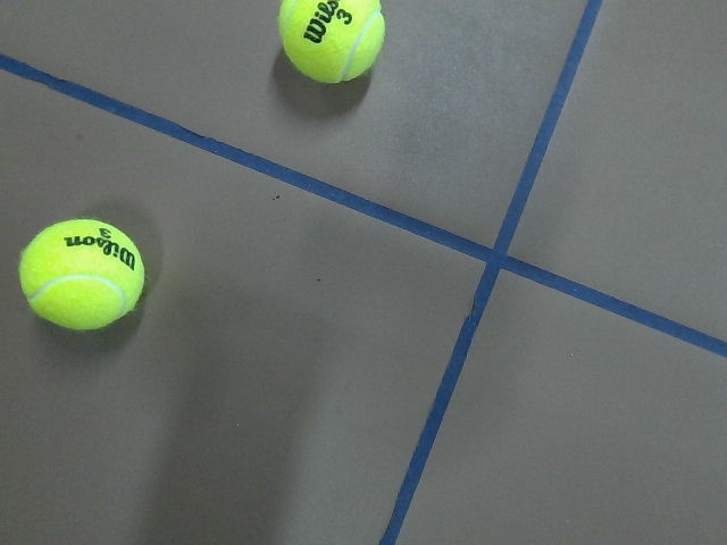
What's the distance to the point at 278,253 from the camera position? Tell me briefly.
Roughly 365 millimeters from the viewpoint.
The point at 633,242 and the point at 278,253: distance? Tell me briefly.
Somewhere around 249 millimeters.
Find the depth of the point at 133,270. Tell me briefly.
322 millimeters or so.
What's the distance from my viewpoint to the point at 598,326? Tell me briefly.
Looks like 366 millimeters.
Checking: how far is the point at 183,357 from the point at 598,326? Answer in a sentence.
It's about 287 millimeters.
depth of the point at 183,357
Tell me briefly.
Looks like 359 millimeters.
For this image, determine the depth of the point at 429,87. Tell me briefly.
376 millimeters or so.
Guess how far the point at 633,242 is from the lens. Tell me briefly.
Somewhere near 371 millimeters.
